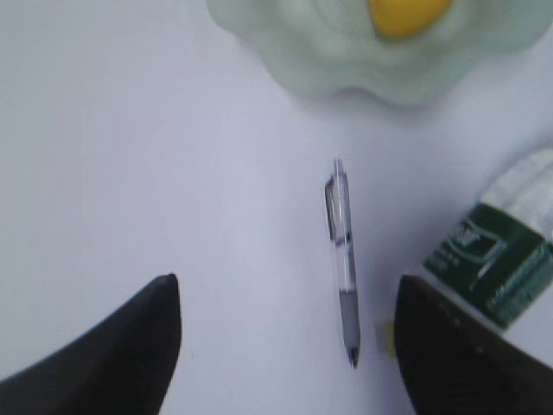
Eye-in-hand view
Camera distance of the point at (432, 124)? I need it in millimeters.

~288 mm.

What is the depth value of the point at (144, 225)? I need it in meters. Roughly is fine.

~0.32 m.

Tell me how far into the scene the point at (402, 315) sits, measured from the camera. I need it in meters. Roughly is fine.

~0.11 m.

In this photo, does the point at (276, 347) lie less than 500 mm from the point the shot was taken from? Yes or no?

Yes.

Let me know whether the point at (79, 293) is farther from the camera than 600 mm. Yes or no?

No.

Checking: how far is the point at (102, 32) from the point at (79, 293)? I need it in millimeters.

~199 mm.

